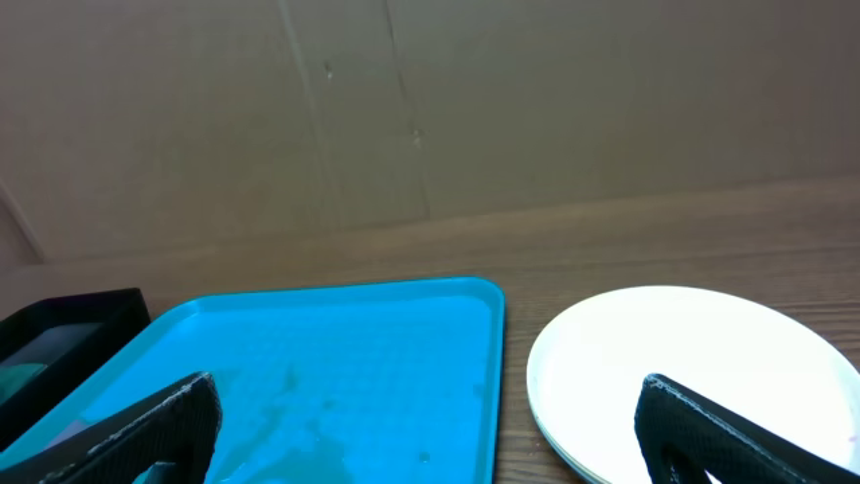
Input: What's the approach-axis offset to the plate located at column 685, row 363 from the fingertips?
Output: Roughly 17.5 centimeters
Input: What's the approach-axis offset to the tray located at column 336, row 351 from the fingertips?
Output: Roughly 26.0 centimeters
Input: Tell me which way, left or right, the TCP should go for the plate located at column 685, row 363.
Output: Right
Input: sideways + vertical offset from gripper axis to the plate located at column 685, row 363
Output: Right: 18.5 centimeters; down: 13.8 centimeters
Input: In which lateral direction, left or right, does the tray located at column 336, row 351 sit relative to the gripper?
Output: Left
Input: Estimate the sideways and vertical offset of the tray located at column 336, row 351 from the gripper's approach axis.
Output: Left: 8.7 centimeters; down: 19.6 centimeters
